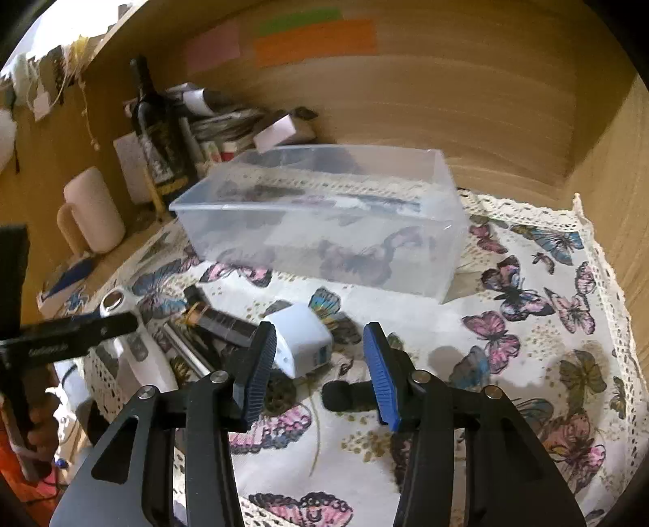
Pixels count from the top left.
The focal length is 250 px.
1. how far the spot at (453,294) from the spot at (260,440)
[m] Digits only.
0.185
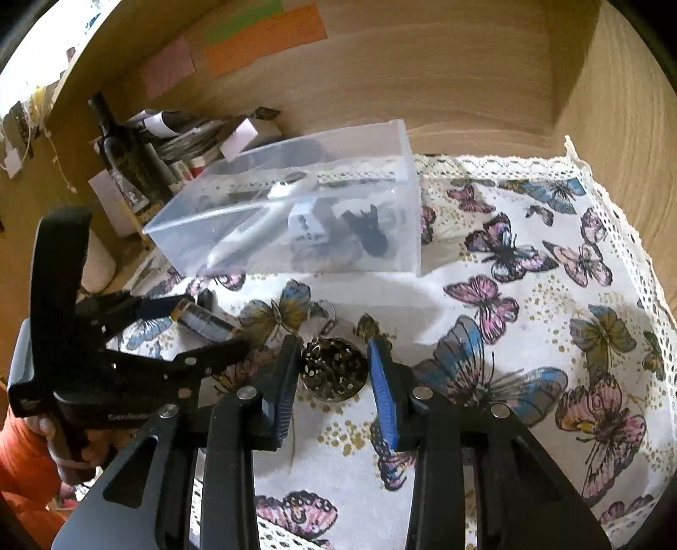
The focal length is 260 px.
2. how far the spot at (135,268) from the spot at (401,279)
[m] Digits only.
0.407
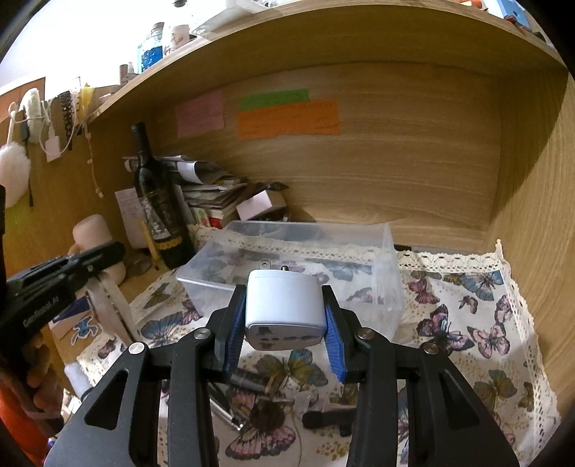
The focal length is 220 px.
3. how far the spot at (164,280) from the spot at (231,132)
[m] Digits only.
0.329
